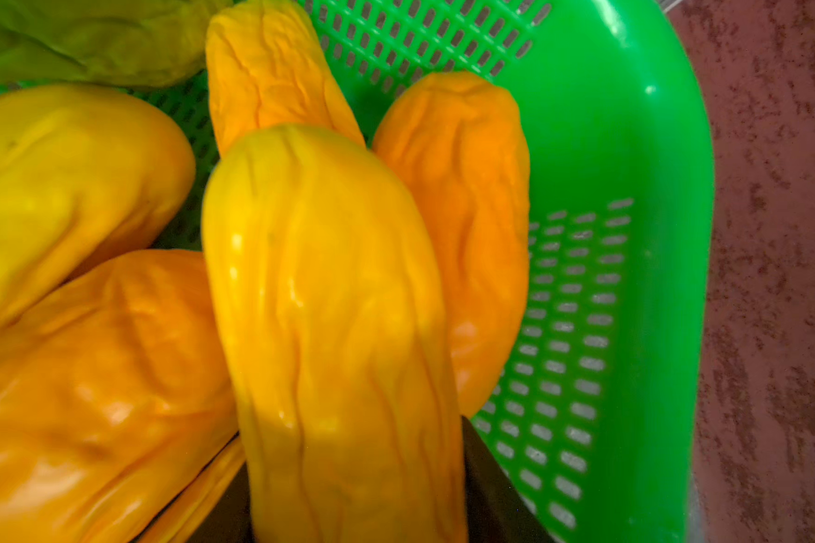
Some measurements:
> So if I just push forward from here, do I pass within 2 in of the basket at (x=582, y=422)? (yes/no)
no
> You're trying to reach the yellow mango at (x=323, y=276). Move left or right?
left
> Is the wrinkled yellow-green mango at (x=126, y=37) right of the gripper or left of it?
left
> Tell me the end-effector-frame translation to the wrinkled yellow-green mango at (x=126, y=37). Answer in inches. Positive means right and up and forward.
-3.3, 4.1, 2.5
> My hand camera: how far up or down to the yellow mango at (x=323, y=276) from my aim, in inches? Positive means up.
2.2
